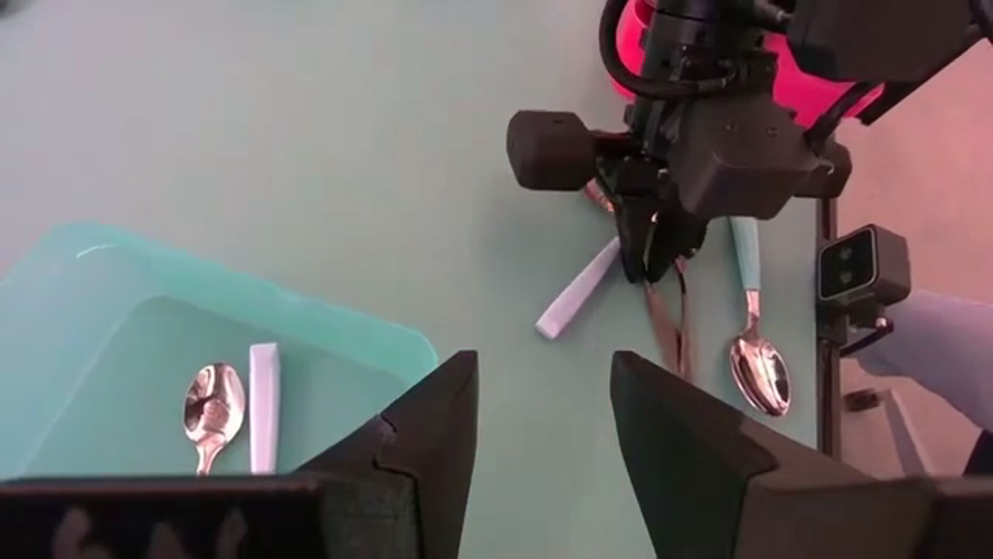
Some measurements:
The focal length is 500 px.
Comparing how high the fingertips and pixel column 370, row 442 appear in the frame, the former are higher.
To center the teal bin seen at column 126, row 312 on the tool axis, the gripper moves 21.6 centimetres left and 5.2 centimetres down.
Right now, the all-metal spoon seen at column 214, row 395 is 22.0 centimetres from the gripper tips.
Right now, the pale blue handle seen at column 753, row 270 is 28.2 centimetres from the gripper tips.
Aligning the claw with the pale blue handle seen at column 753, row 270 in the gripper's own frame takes 16.0 centimetres right and 5.2 centimetres down.
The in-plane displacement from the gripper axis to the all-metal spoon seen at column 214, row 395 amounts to 15.9 centimetres left and 8.6 centimetres down.
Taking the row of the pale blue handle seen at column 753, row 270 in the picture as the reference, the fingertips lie below it.
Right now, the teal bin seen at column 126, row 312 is 27.0 centimetres from the gripper tips.
